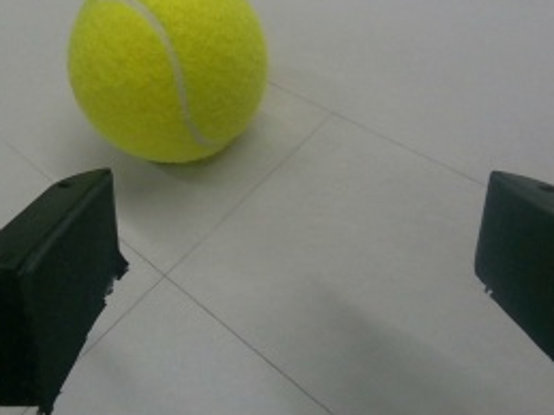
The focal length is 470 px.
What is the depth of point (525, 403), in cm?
11.6
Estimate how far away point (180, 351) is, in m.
0.131
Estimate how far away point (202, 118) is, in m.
0.141
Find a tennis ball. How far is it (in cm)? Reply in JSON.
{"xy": [167, 50], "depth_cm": 13.1}
